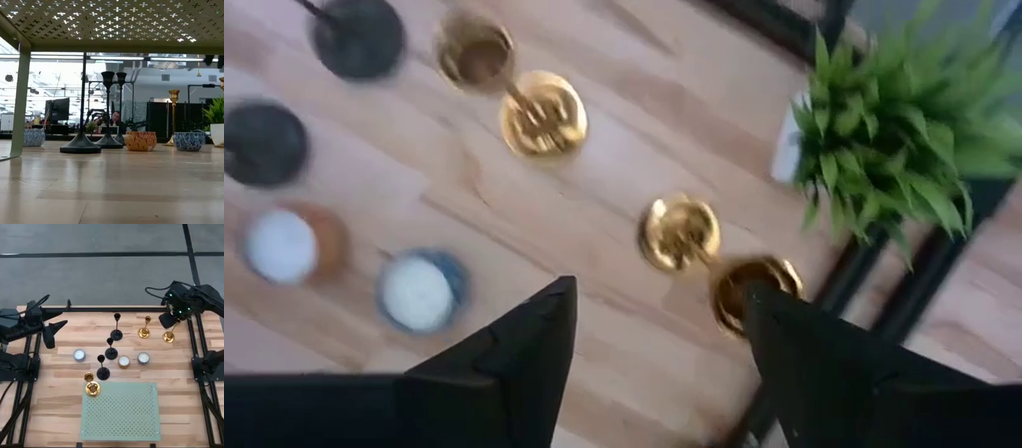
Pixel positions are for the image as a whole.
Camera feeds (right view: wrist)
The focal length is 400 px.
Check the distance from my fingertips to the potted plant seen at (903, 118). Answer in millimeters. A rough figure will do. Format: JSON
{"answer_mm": 153}
